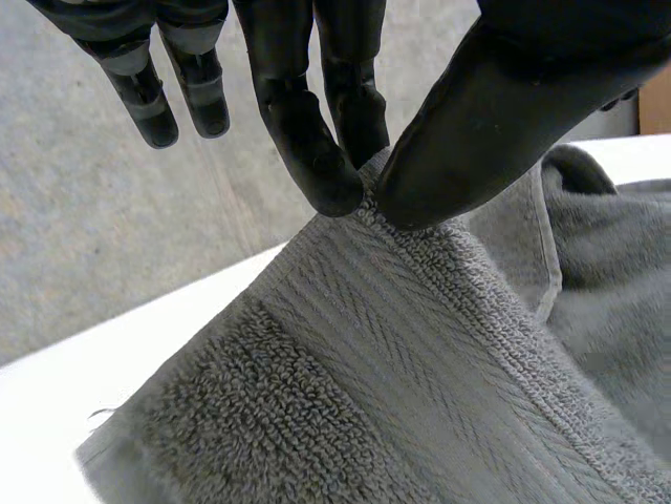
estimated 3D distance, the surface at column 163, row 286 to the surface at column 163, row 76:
31.5 centimetres
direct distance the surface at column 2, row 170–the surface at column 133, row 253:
18.8 centimetres
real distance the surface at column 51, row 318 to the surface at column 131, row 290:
10.8 centimetres
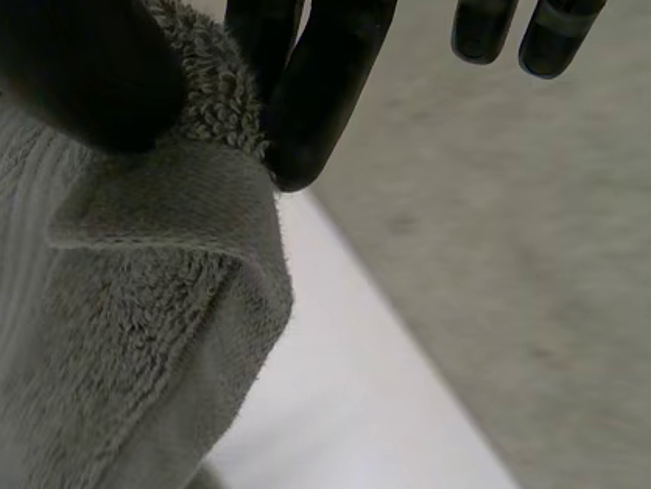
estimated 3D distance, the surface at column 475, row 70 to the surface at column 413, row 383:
33.7 centimetres
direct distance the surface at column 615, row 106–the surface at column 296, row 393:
40.4 centimetres
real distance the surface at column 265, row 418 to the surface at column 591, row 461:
37.2 centimetres
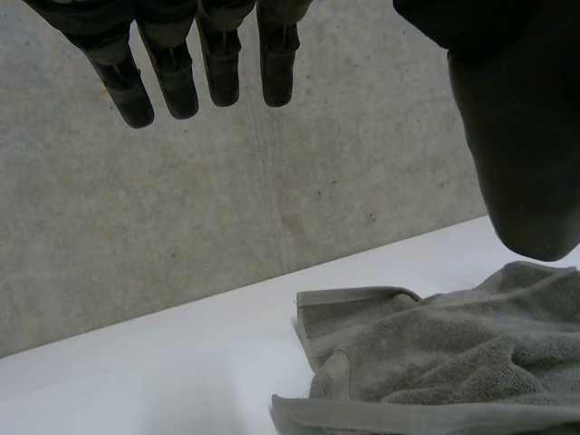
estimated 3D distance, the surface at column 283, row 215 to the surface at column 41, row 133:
43.8 centimetres
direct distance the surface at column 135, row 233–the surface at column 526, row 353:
59.9 centimetres
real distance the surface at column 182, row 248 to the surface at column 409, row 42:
62.9 centimetres
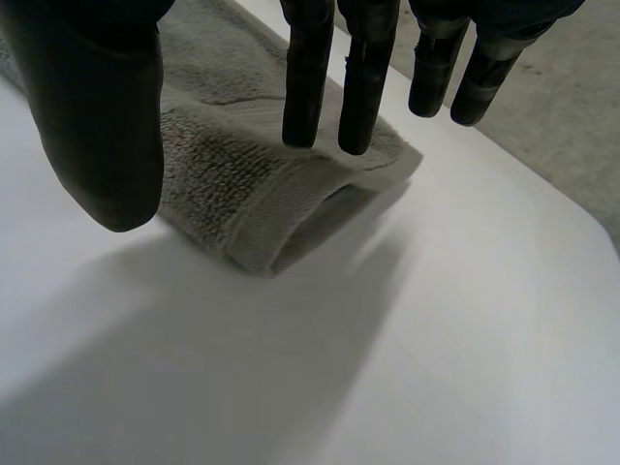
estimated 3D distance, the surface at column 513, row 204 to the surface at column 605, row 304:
12.1 centimetres
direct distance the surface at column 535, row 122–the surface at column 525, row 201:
21.5 centimetres
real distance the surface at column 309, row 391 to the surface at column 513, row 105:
59.5 centimetres
